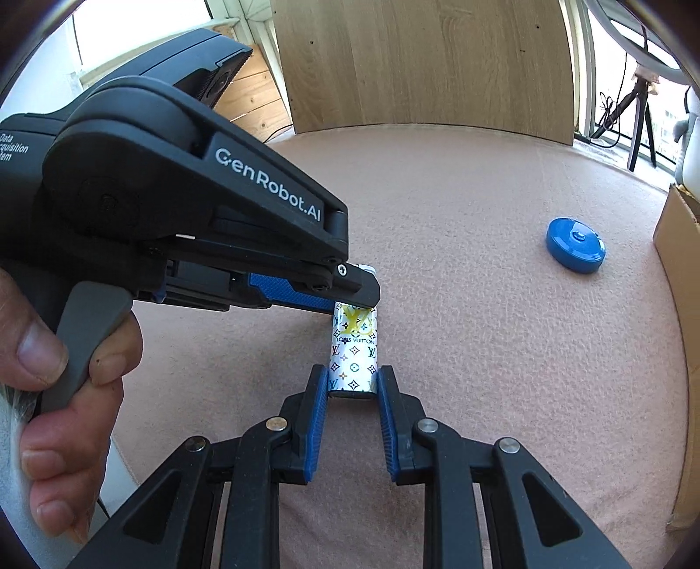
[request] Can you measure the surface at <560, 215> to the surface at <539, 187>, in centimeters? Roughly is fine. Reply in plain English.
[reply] 6 cm
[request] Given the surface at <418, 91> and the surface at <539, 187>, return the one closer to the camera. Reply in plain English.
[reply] Should be the surface at <539, 187>.
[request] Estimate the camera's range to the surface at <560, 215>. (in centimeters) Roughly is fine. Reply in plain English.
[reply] Estimated at 19 cm.
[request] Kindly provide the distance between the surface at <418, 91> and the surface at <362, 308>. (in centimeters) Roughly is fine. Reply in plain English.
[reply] I get 49 cm.
